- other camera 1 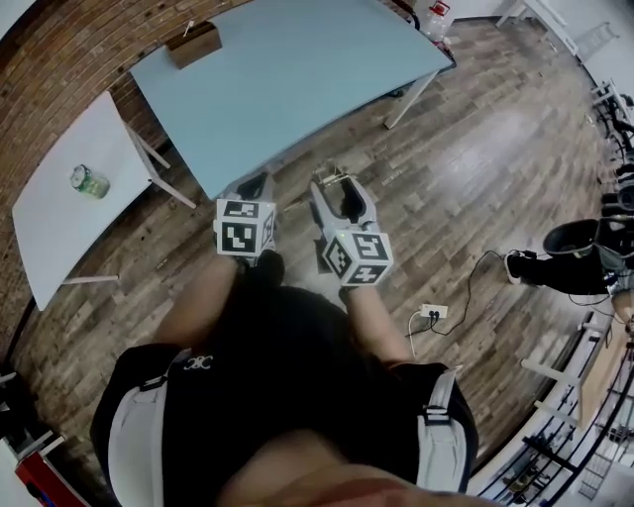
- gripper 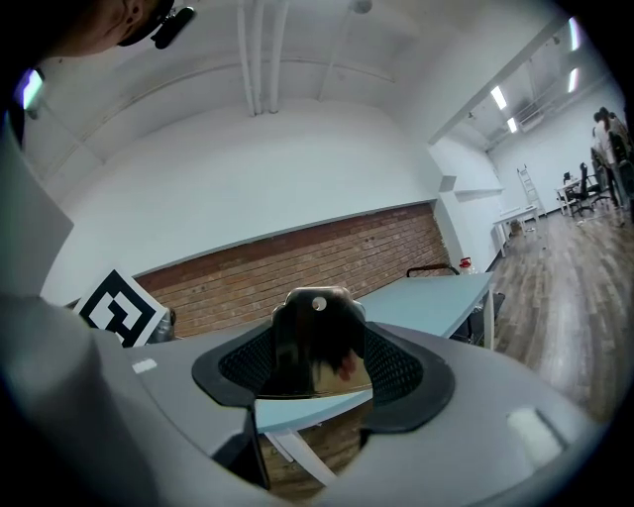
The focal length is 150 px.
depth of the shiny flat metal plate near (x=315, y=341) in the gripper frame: 8.3 cm
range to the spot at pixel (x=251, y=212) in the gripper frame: 95.9 cm
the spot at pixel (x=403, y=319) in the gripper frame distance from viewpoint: 56.9 cm
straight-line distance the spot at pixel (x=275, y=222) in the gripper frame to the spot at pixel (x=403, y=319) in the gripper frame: 93.0 cm
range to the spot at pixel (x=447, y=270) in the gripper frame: 135.2 cm
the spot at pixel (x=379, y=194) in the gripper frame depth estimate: 123.3 cm
